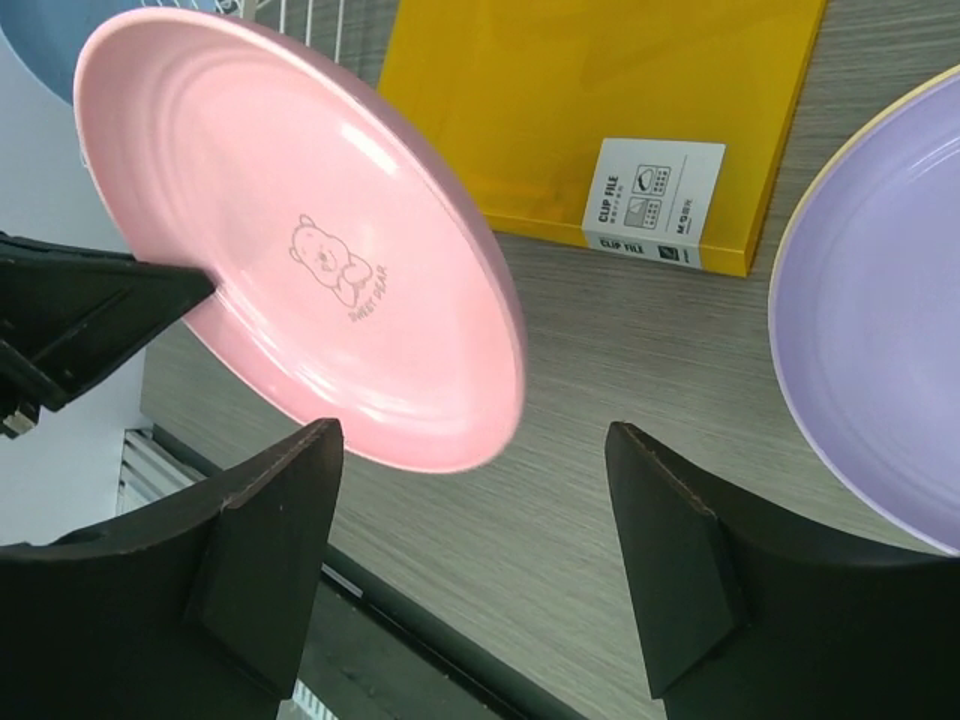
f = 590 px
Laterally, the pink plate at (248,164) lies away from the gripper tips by 85 millimetres left.
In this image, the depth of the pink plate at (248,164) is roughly 218 millimetres.
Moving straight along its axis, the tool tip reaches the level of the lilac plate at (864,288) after 108 millimetres.
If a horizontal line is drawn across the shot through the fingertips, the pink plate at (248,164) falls above it.
